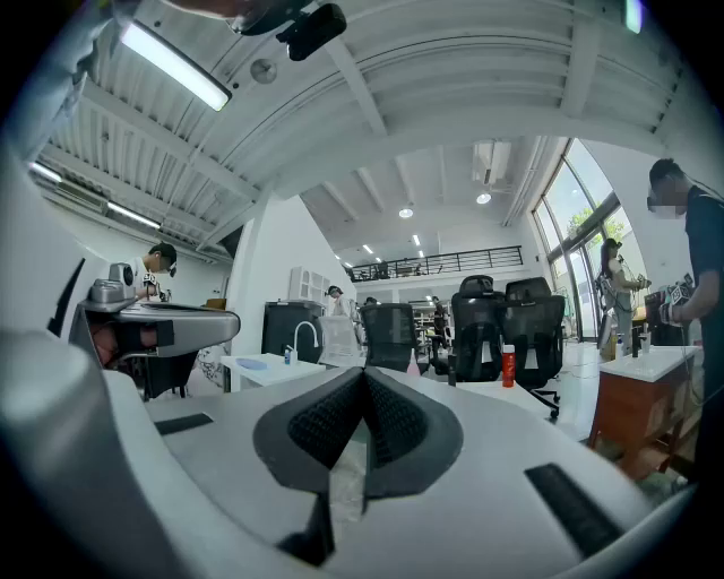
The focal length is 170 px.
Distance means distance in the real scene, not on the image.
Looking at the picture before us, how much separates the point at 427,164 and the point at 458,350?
189.31 inches

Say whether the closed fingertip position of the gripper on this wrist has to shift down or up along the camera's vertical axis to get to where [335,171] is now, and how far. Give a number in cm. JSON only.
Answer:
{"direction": "up", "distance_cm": 122.3}

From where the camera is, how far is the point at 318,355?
1.697 m

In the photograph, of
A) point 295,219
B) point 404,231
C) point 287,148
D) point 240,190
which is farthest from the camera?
point 404,231

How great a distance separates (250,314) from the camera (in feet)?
5.026

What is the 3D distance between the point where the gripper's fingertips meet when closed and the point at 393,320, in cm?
125.8

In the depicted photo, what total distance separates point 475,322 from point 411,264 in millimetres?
4806

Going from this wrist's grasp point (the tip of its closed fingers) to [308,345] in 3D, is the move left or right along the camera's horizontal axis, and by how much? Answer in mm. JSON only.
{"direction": "left", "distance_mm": 539}

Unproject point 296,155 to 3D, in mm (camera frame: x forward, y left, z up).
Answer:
(1524, 708, 1436)

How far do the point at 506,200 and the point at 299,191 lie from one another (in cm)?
584.9

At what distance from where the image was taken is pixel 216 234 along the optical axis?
8.498ft

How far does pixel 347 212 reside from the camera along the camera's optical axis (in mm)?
5953

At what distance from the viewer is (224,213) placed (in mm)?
2356

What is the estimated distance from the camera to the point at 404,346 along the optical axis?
51.97 inches

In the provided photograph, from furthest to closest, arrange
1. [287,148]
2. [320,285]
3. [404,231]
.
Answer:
[404,231] > [320,285] > [287,148]

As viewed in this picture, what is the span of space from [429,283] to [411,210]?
2227 mm

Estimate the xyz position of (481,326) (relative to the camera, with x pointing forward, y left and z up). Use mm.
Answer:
(1101, -875, -283)

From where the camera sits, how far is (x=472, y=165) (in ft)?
11.336

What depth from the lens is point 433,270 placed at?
5.389 meters

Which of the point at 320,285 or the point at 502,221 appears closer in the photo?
the point at 320,285

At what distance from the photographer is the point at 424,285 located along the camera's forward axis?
470.1 centimetres

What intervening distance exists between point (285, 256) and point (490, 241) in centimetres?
565.6

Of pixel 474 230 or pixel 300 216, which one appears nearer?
pixel 300 216

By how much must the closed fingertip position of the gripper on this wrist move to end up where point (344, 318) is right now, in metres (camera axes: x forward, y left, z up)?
(1.404, 0.152, -0.220)

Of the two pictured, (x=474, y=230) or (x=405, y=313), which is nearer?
(x=405, y=313)

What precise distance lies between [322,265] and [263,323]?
2.580 m

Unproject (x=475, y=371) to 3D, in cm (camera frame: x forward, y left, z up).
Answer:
(100.8, -79.5, -58.8)
